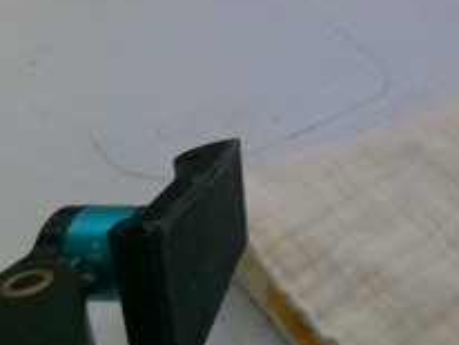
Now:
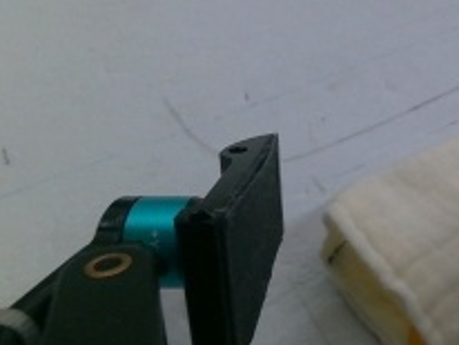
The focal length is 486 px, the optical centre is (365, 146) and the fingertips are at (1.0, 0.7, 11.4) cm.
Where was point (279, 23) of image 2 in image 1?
[188, 79]
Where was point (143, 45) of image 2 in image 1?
[75, 100]
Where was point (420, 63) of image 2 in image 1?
[301, 102]
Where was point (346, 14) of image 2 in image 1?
[244, 70]
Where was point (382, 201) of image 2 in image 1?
[268, 203]
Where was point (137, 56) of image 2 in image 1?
[69, 108]
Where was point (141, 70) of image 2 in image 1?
[72, 117]
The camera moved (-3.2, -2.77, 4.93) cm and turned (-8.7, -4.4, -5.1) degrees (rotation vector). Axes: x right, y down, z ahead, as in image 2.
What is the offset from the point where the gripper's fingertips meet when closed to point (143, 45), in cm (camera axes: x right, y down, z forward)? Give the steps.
In image 1: (75, 100)
Lens distortion: small
Corrected for the turn = (75, 100) rotated by (8.7, 4.4, 5.1) degrees = (124, 3)
Shift in y = 3 - 45 = -42 px
Pixels from centre = 3 - 146 = -143 px
Depth = (focal length * move down - pixels from centre * move ahead) / shift = (486 * (-2.77) - (-143) * 4.93) / (-42) = (-1346.22 - (-704.99)) / (-42) = -641.23 / (-42) = 15.3 cm
Right of the camera = (x - centre x) * depth / focal length = (143 - 365) * 15.3 / 486 = -7.0 cm
Down from the camera = (y - centre y) * depth / focal length = (45 - 146) * 15.3 / 486 = -3.2 cm
From the fingertips = (right, down, depth) - fingertips = (-7.0, -3.2, 15.3) - (1.0, 0.7, 11.4) = (-8.0, -3.9, 3.9) cm
Would the fingertips close on that exact spot? no
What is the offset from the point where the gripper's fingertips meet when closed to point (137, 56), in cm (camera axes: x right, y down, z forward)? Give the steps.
In image 1: (69, 108)
Lens distortion: small
Corrected for the turn = (69, 108) rotated by (8.7, 4.4, 5.1) degrees = (118, 11)
Shift in y = 11 - 56 = -45 px
Pixels from centre = 11 - 146 = -135 px
Depth = (focal length * move down - pixels from centre * move ahead) / shift = (486 * (-2.77) - (-135) * 4.93) / (-45) = (-1346.22 - (-665.55)) / (-45) = -680.67 / (-45) = 15.1 cm
Right of the camera = (x - centre x) * depth / focal length = (137 - 365) * 15.1 / 486 = -7.1 cm
Down from the camera = (y - centre y) * depth / focal length = (56 - 146) * 15.1 / 486 = -2.8 cm
From the fingertips = (right, down, depth) - fingertips = (-7.1, -2.8, 15.1) - (1.0, 0.7, 11.4) = (-8.1, -3.5, 3.7) cm
Would the fingertips close on that exact spot? no
